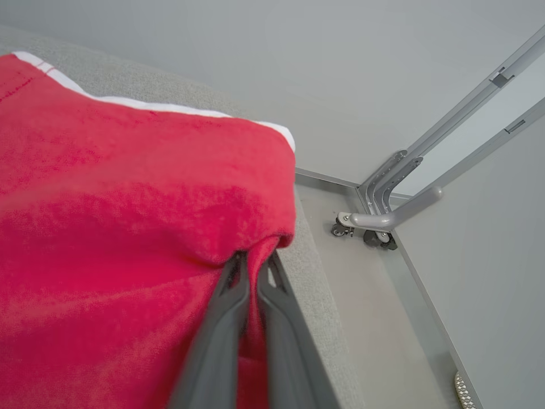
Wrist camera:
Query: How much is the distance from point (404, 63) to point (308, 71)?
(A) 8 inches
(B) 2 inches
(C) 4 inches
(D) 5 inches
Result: A
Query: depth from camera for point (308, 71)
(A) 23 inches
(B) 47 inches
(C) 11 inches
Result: A
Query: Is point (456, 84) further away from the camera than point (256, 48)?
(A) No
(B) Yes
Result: B
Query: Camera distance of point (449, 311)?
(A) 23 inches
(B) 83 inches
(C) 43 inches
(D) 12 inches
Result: A
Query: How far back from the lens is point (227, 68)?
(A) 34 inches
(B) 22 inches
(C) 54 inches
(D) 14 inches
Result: B
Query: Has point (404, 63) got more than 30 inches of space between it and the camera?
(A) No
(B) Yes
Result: A
